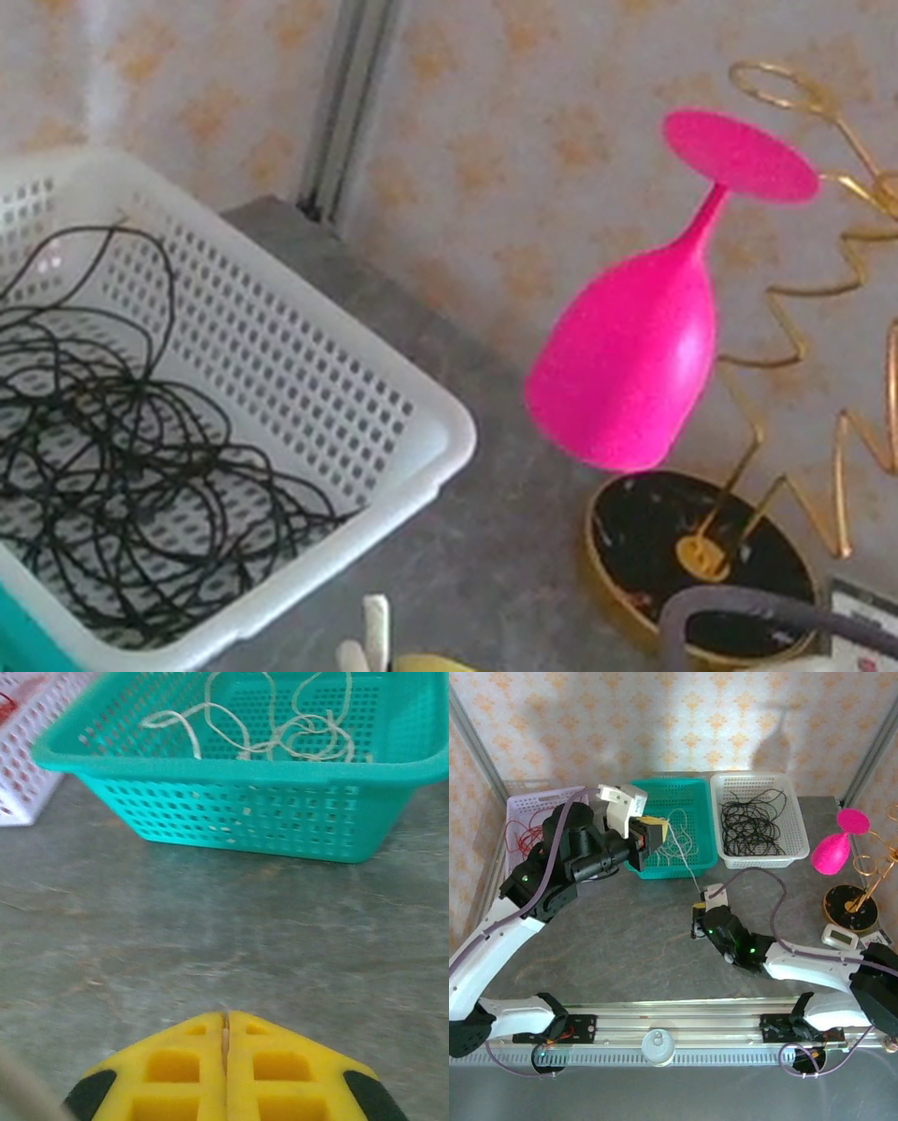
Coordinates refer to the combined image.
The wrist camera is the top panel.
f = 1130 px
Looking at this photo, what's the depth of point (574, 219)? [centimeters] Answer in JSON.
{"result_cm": 85.1}
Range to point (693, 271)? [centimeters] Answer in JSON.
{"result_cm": 53.9}
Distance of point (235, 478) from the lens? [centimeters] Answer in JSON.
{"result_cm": 67.8}
